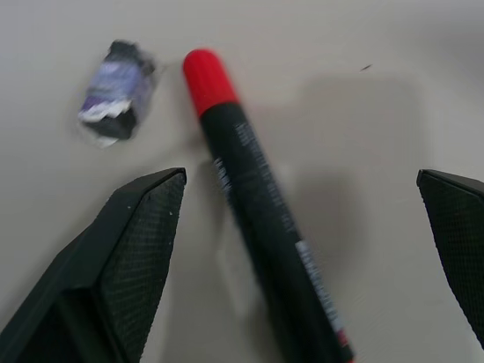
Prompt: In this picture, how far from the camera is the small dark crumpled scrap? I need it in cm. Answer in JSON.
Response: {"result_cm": 11.7}

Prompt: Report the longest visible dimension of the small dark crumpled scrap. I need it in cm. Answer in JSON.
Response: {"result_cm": 3.7}

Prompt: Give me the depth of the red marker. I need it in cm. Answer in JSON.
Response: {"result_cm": 10.4}

